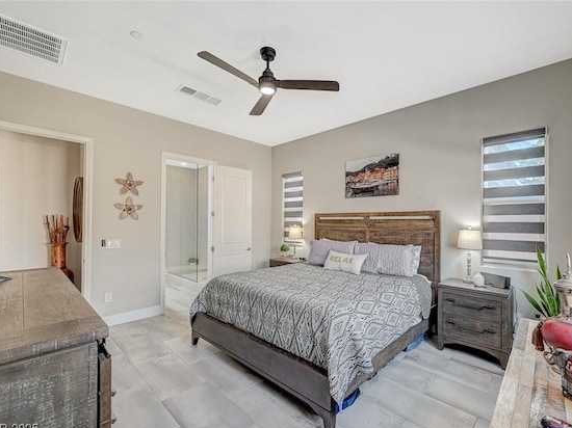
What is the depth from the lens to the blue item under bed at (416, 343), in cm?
306.1
